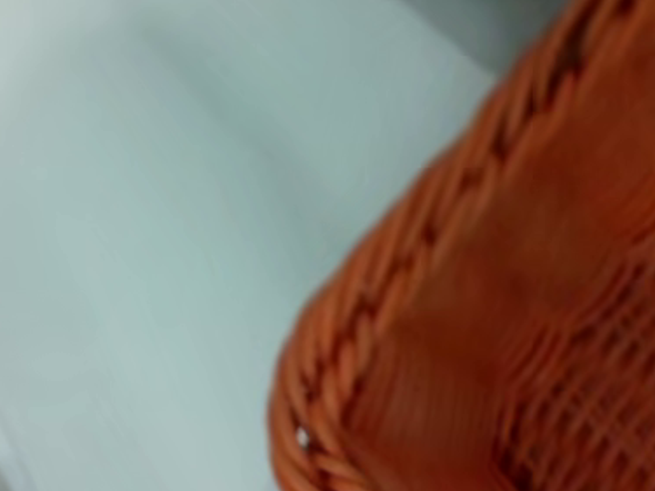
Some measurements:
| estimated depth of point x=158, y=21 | 31.6 cm |
